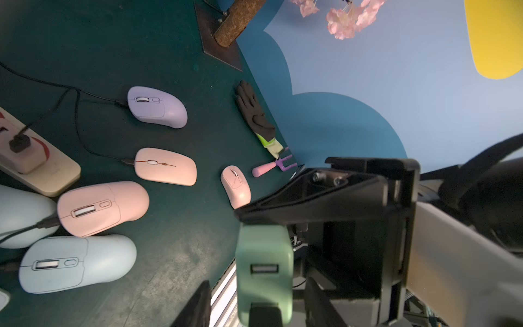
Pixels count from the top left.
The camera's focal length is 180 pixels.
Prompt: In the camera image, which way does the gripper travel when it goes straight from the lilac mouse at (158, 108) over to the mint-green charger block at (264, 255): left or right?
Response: right

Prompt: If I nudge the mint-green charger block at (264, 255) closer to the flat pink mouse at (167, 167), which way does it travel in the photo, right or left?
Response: left

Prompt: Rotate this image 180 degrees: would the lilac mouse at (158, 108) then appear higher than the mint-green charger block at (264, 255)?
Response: no

